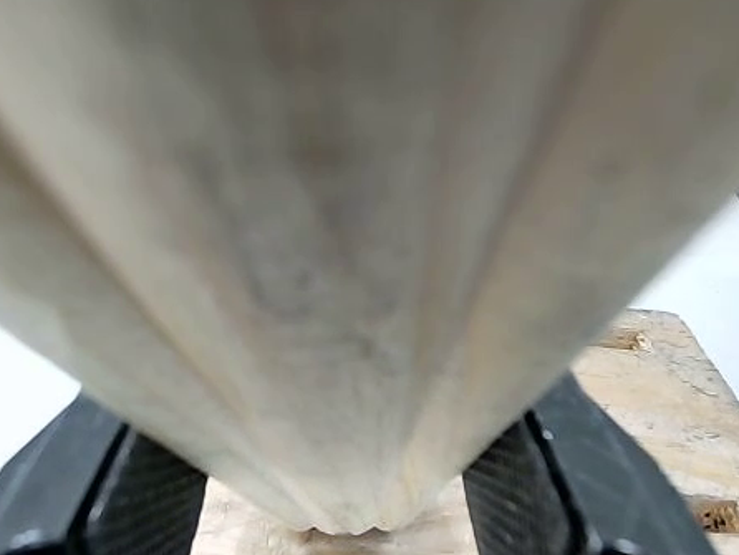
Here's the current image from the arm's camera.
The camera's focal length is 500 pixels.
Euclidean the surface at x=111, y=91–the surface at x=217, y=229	1.1 centimetres
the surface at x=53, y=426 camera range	6.1 centimetres
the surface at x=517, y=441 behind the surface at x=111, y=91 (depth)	3.4 centimetres
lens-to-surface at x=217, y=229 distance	3.6 centimetres
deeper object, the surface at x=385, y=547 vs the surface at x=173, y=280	The surface at x=385, y=547
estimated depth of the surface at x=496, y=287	4.3 centimetres
